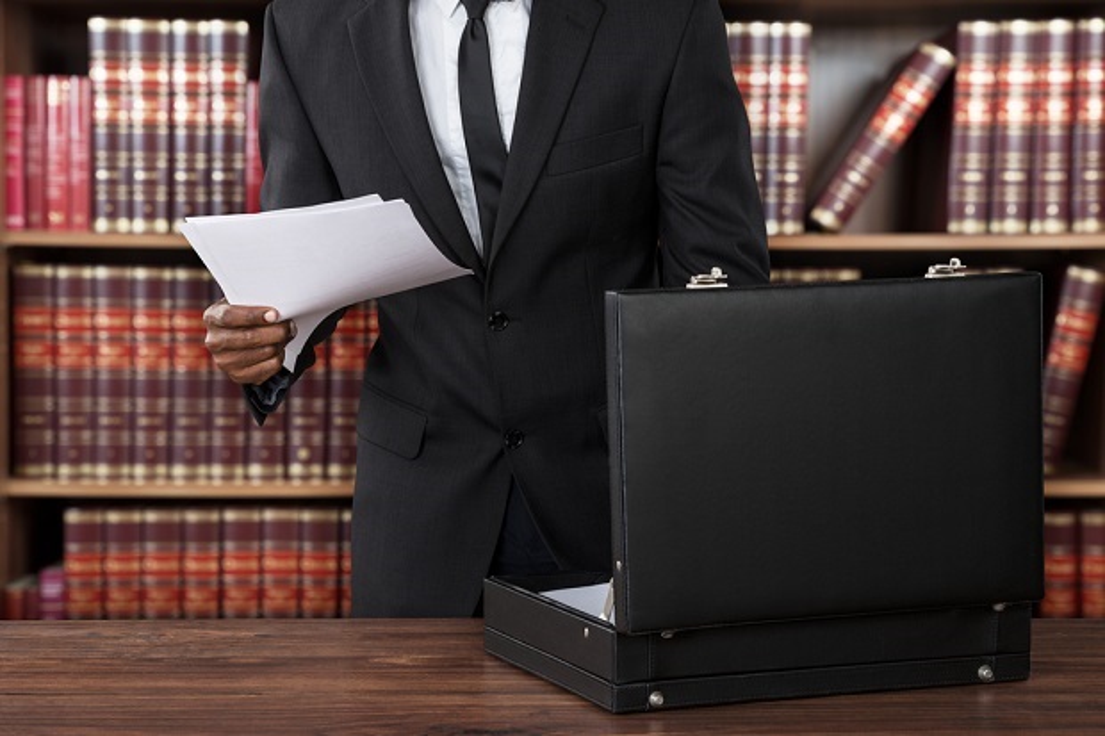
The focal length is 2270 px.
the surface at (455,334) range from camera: 2.52 meters
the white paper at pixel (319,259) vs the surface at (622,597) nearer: The surface at (622,597)
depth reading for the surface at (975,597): 1.96 meters
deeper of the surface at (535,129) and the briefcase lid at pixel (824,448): The surface at (535,129)
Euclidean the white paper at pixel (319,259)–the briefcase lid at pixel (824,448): 0.54 meters
